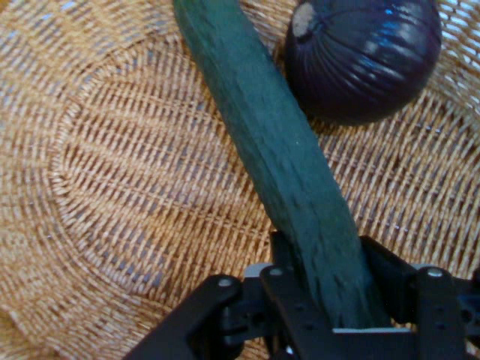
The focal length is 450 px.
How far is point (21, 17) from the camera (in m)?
0.26
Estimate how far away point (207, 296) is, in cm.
12.8
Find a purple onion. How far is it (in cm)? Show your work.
Pixel: (367, 55)
Edges: (285, 62), (435, 62)
Span in the image = 435 − 285 = 150 px
Real span ≈ 7.2 cm
Depth = focal length × real span ÷ span in the image = 450 × 7.2 ÷ 150 = 21.6 cm
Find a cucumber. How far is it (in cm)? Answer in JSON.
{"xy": [277, 151], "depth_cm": 18.2}
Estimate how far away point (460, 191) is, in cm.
25.4
